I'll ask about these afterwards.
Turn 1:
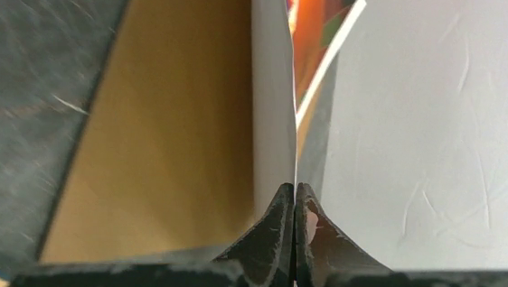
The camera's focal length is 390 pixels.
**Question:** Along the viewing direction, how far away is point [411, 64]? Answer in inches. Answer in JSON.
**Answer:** {"estimate_in": 20.3}

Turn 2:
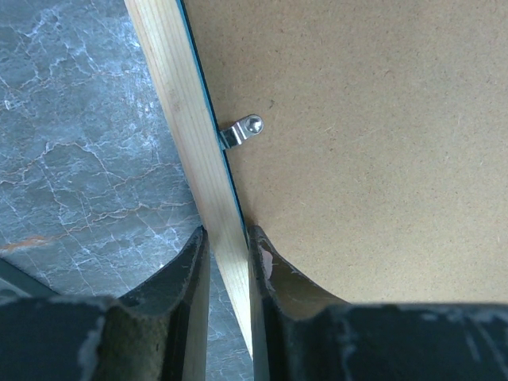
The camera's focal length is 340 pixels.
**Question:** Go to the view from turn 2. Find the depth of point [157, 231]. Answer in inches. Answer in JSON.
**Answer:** {"estimate_in": 6.2}

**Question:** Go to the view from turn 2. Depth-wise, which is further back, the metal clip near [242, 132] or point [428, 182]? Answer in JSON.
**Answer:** {"estimate": "point [428, 182]"}

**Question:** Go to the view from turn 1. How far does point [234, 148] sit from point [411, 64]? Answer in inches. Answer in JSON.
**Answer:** {"estimate_in": 12.2}

